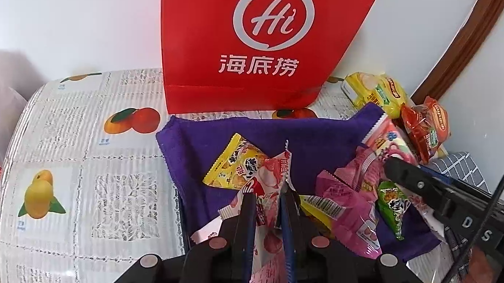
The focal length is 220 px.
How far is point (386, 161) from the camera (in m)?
0.16
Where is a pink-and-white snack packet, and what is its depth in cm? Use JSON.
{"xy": [271, 181], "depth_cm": 13.4}
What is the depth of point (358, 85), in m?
0.39
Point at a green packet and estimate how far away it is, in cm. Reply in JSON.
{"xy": [393, 206], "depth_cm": 21.9}
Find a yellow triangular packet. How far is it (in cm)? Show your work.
Pixel: (234, 163)
Opposite edges: (220, 188), (251, 144)
Size in pixels = √((251 − 220)² + (188 − 144)²) = 54 px
Actual size ≈ 5.6 cm
Distance from the camera = focal length × actual size / size in pixels = 220 × 5.6 / 54 = 22.8 cm
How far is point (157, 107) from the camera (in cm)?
28.9
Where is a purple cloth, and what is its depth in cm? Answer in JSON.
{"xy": [205, 141], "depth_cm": 24.7}
